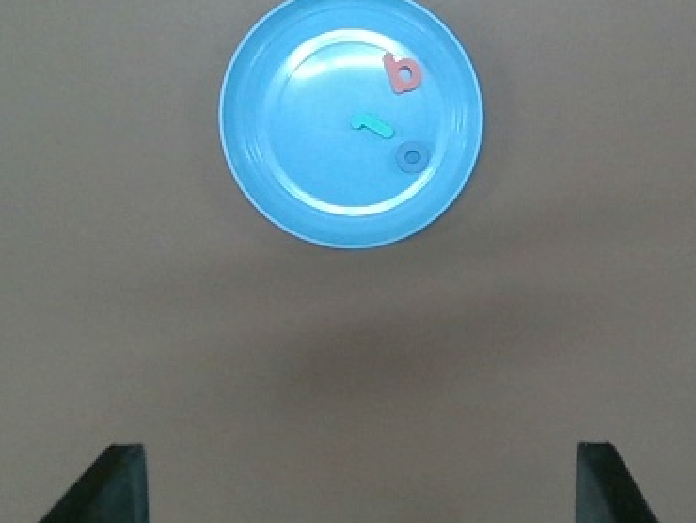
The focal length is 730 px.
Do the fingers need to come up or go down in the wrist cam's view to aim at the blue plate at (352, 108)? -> up
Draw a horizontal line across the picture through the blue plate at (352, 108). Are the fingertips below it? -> yes
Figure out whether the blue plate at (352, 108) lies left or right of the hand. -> left
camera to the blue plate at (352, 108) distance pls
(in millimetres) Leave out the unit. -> 565
